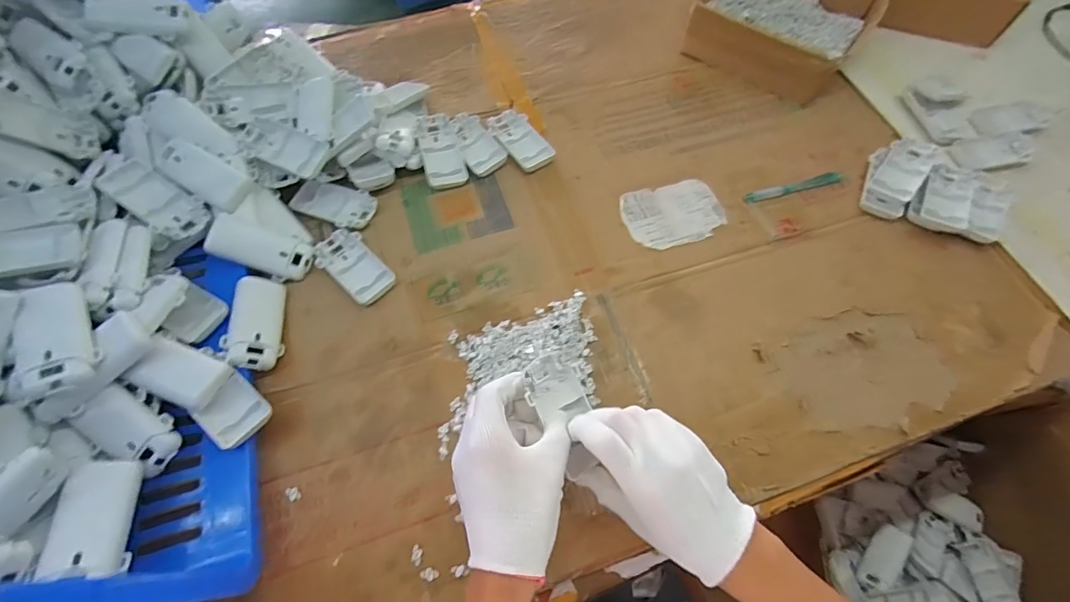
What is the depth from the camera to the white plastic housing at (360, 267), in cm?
52.0
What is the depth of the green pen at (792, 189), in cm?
57.5
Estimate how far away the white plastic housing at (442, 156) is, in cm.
58.3
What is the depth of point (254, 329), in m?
0.463
